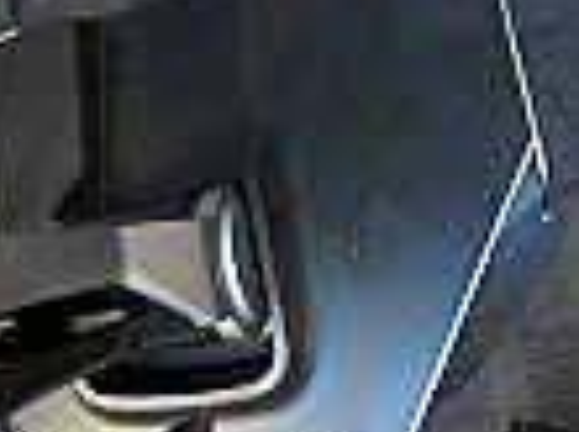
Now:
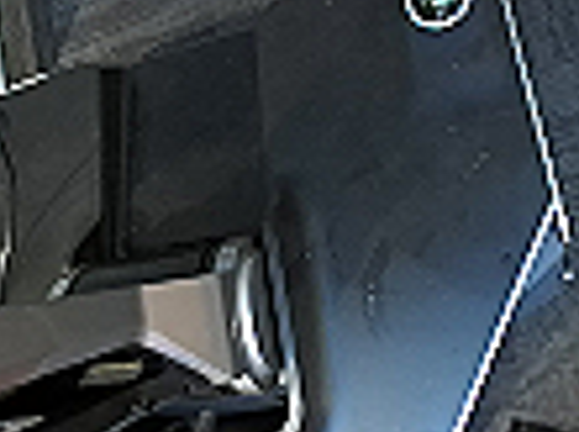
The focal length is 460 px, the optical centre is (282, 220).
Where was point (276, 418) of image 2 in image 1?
[261, 365]
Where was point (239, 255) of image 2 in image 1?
[221, 202]
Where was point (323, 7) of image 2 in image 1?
out of view
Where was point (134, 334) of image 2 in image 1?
[117, 276]
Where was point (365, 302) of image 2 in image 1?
[348, 249]
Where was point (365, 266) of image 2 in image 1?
[349, 212]
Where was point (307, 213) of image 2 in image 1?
[289, 162]
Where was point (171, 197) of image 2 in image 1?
[153, 152]
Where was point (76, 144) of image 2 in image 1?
[53, 100]
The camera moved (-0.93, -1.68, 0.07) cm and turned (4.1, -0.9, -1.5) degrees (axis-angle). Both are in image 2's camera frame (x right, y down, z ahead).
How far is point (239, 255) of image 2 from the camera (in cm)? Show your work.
In image 1: (221, 202)
Lens distortion: small
Without the rotation = (221, 202) rotated by (-4.1, 0.9, 1.5) degrees = (228, 233)
Disparity in y = 233 - 255 = -22 px
Pixels from centre = 233 - 220 = 13 px
Depth = (focal length * move down - pixels from centre * move ahead) / disparity = (460 * (-1.68) - 13 * 0.07) / (-22) = (-772.8 - 0.91) / (-22) = -773.71 / (-22) = 35.2 cm
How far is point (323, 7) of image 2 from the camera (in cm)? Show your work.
In image 1: out of view, so can't triangulate
Depth by eye ~ 45.7 cm
